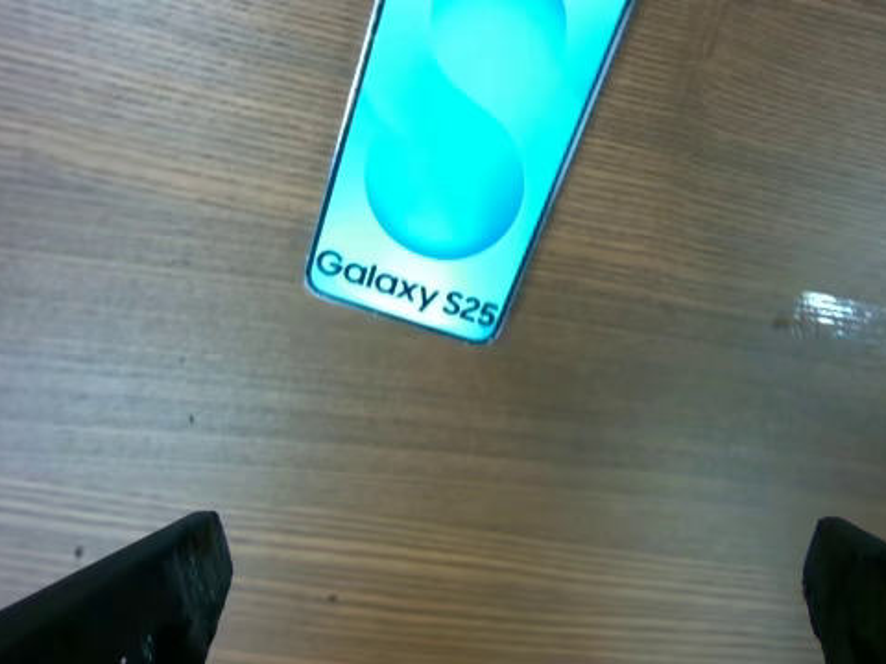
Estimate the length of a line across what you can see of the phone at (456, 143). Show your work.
Real span ≈ 7.0 cm
Opposite edges: (347, 110), (563, 175)
Span in the image = √((563 − 347)² + (175 − 110)²) = 226 px
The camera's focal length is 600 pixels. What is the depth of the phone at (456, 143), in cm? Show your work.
Depth = focal length × real span ÷ span in the image = 600 × 7.0 ÷ 226 = 18.6 cm
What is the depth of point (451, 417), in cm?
23.8
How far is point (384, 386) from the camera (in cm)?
22.9
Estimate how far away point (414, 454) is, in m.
0.243
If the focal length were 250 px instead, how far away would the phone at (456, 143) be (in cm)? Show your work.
Depth = focal length × real span ÷ span in the image = 250 × 7.0 ÷ 226 = 7.7 cm
